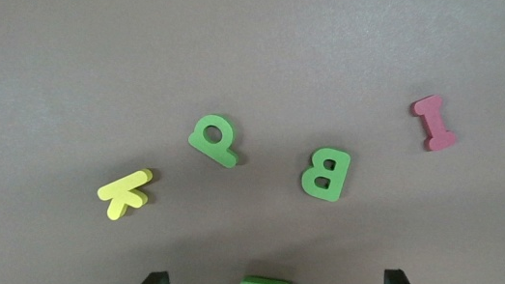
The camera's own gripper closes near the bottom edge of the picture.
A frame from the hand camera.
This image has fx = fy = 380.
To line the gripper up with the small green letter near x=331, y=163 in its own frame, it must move 3.8 cm up.
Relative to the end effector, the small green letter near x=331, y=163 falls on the right.
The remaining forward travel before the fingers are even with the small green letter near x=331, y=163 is 7.0 cm.
